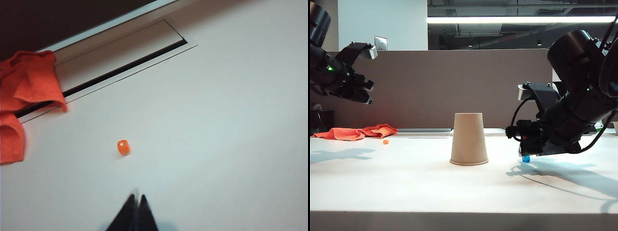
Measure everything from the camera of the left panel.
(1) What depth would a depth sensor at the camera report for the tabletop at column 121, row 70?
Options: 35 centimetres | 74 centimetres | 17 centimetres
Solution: 35 centimetres
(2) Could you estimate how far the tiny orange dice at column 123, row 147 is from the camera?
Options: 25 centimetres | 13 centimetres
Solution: 25 centimetres
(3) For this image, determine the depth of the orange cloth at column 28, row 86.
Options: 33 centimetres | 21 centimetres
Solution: 33 centimetres
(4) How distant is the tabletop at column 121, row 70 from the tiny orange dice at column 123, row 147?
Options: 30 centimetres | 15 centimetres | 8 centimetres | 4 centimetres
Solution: 15 centimetres
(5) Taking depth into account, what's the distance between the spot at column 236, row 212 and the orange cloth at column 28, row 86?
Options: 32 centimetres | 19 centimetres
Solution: 32 centimetres
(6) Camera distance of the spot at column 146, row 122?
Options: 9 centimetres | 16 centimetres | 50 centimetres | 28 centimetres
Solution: 28 centimetres
